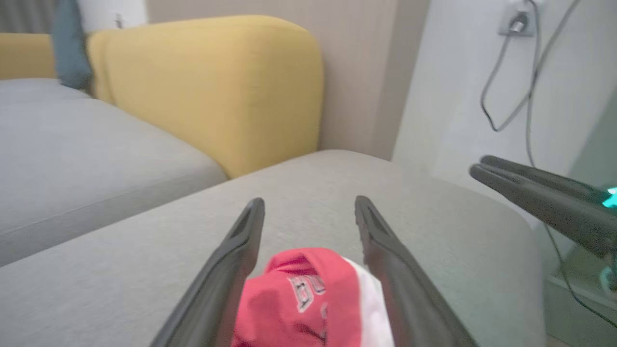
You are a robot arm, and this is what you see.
Compute the depth of the spot at pixel (256, 91) in camera coordinates. [centimeters] Round it.
Answer: It's about 55 cm away.
Could you figure out which of the spot at pixel (118, 306) and the spot at pixel (409, 219) is farther away?
Answer: I'd go with the spot at pixel (409, 219).
Distance of the spot at pixel (141, 256) from the lens, in centimeters? Round it.
Answer: Somewhere near 26 cm.
What's the depth of the spot at pixel (538, 331) in this frame, in centimeters? Round it.
Answer: It's about 24 cm away.
what depth is the spot at pixel (78, 84) at
[centimeters] Round it.
Answer: It's 131 cm away.
